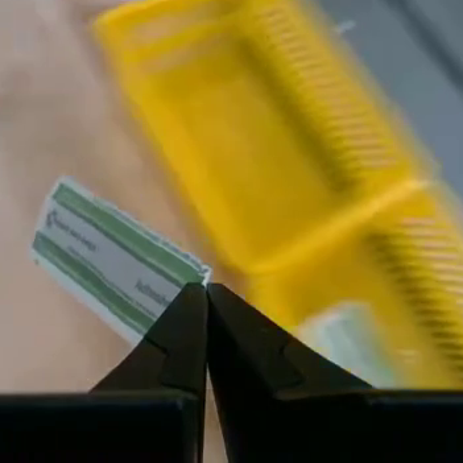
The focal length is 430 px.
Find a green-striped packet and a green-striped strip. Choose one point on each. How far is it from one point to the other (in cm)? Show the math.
Green-striped packet: at (118, 265), depth ≈ 13.8 cm
Green-striped strip: at (79, 273), depth ≈ 14.4 cm
Difference across the image ≈ 1.4 cm
Depth difference = 14.4 - 13.8 = 0.6 cm
Total distance = √(difference across the image² + depth difference²) = √(1.4² + 0.6²) = 1.5 cm
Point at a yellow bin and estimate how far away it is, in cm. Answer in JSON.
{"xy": [300, 168], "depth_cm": 26.2}
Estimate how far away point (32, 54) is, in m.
0.265
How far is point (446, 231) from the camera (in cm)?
20.9
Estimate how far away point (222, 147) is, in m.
0.260
